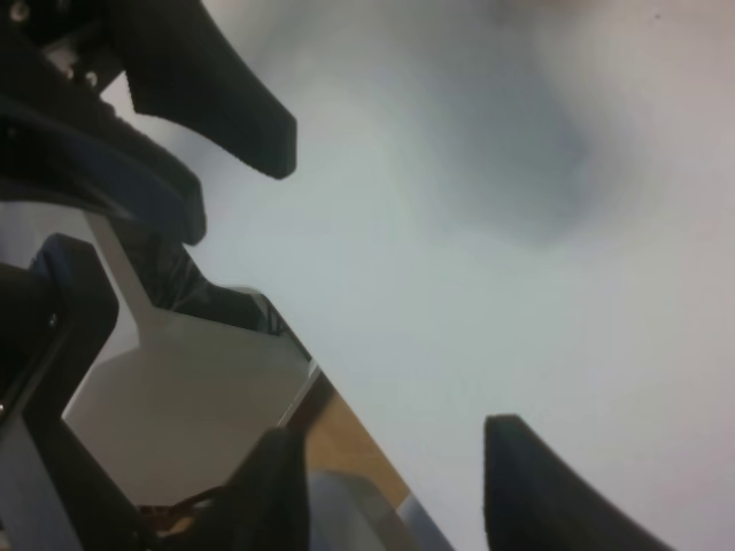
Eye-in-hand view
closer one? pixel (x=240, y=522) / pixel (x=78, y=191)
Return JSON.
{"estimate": "pixel (x=240, y=522)"}
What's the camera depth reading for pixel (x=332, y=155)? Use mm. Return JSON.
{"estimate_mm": 311}
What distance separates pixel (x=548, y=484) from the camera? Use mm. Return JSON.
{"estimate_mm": 92}
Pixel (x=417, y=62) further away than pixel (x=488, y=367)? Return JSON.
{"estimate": true}
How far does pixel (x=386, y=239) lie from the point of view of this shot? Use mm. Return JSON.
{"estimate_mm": 278}
